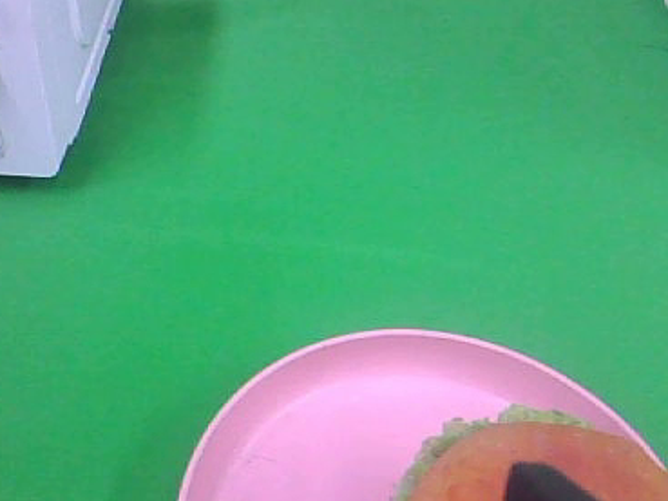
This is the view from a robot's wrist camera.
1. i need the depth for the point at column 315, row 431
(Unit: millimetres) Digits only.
394
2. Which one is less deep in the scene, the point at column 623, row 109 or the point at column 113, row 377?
point at column 113, row 377
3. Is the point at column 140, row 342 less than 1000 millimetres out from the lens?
Yes.
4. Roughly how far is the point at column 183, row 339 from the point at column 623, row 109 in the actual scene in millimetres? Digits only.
337
